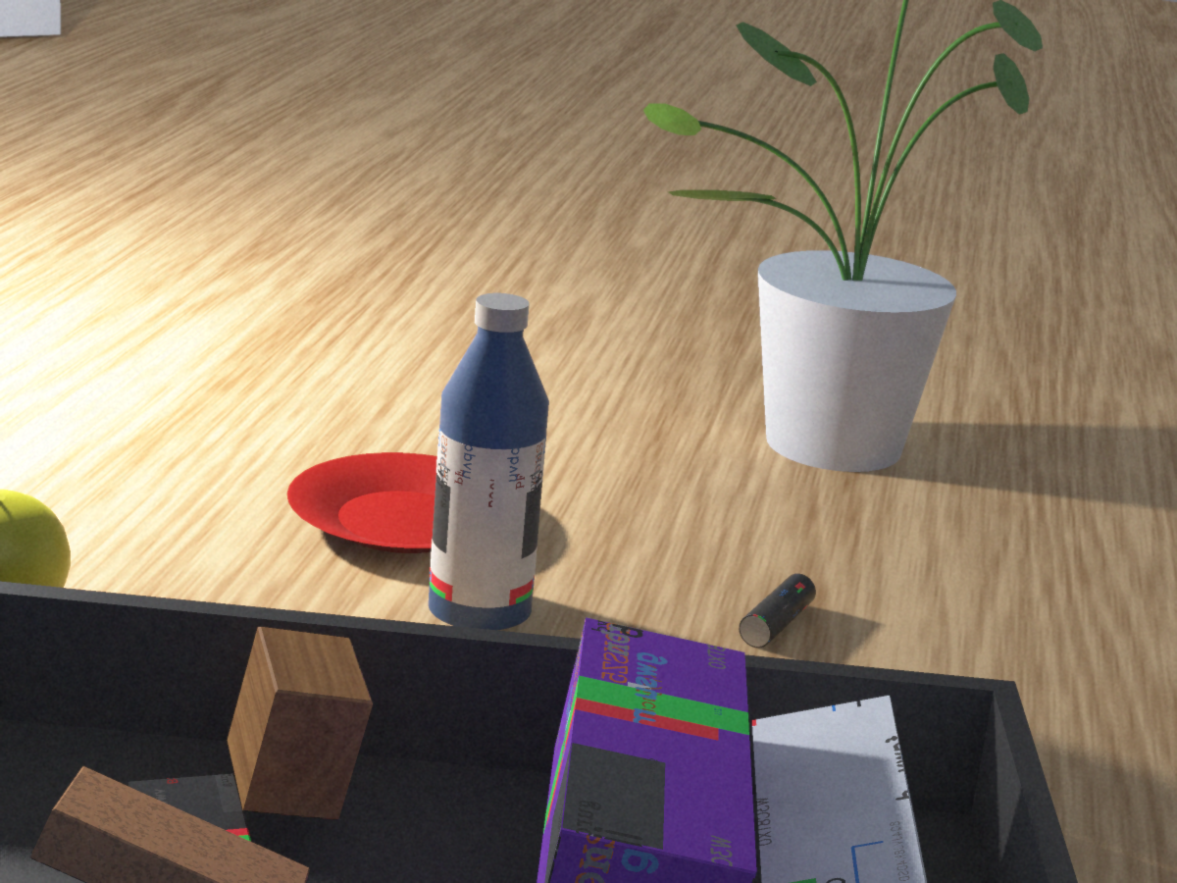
Out of the block near (298, 724) and the plate near (371, 499), which is closer in?
The block.

Could you estimate how far the bottle near (489, 475) is from the camera, in feet? A rough figure will do.
~4 ft.

The box near (651, 764) or point (269, 508), which one's closer?
The box near (651, 764).

What distance separates point (145, 587) from the camera, in feet? A rough figure will do.
~4 ft.

Tell me the distance from the viewpoint to point (147, 746). Give it in feet. A rough figure will do.
~3 ft.

am i right that point (909, 71) is further from camera than point (429, 461)
Write 1 for yes and 0 for no.
1

Is point (212, 17) nearer the camera than point (230, 114), or is it the reverse?
Point (230, 114).

